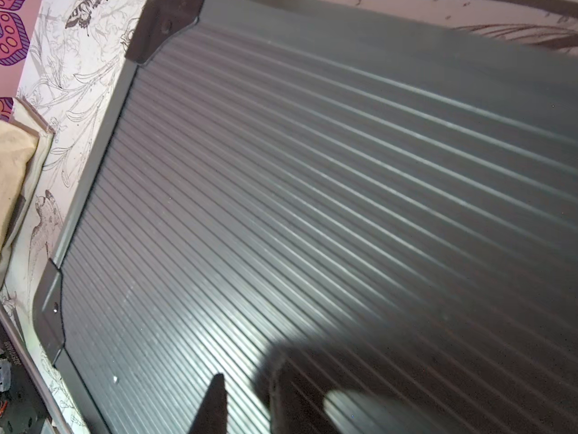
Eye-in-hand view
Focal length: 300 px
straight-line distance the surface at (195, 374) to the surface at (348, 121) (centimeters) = 10.0
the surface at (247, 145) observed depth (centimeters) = 11.3
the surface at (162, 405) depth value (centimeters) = 11.7
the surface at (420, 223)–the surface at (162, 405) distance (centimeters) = 11.4
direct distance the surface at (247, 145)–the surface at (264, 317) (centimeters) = 5.8
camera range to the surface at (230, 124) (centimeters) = 11.7
